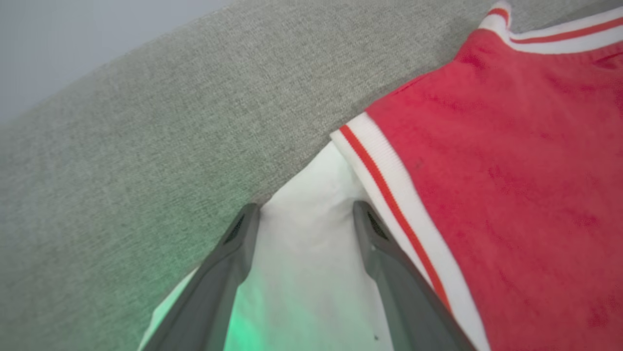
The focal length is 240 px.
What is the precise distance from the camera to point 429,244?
10.3 cm

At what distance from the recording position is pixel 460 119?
0.372 ft

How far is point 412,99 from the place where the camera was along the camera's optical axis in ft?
0.372

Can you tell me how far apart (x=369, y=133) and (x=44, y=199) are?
15.5cm

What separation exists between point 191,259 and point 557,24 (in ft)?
0.765

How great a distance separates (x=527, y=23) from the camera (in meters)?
0.130

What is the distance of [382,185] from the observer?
10.6 centimetres

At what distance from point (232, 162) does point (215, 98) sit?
34mm

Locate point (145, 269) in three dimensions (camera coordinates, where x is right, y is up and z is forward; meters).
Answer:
(-0.071, -0.043, 0.102)

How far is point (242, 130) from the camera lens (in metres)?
0.117

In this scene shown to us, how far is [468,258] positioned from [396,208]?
3.6cm

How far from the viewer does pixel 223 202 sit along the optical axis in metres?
0.108

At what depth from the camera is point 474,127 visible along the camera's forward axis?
112 mm

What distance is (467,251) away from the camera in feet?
0.332

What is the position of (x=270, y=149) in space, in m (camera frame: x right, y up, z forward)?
(-0.019, 0.009, 0.116)

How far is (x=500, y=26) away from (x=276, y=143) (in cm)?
13.3

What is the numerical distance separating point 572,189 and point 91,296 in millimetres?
219

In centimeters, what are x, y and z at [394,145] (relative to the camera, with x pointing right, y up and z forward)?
(3.8, 1.1, 10.8)
